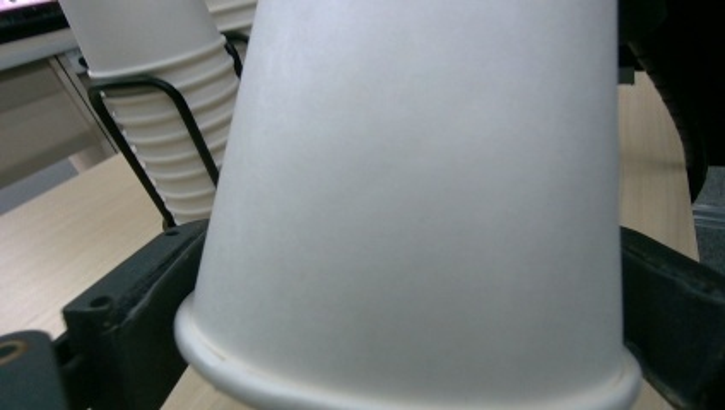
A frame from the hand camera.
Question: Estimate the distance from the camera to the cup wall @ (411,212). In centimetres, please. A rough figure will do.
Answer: 5 centimeters

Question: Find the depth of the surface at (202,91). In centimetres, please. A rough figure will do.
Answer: 23 centimeters

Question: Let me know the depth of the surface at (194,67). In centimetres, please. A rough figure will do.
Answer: 22 centimeters

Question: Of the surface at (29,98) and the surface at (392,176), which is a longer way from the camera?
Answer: the surface at (29,98)

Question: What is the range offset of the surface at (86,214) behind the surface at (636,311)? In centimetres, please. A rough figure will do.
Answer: 31 centimeters

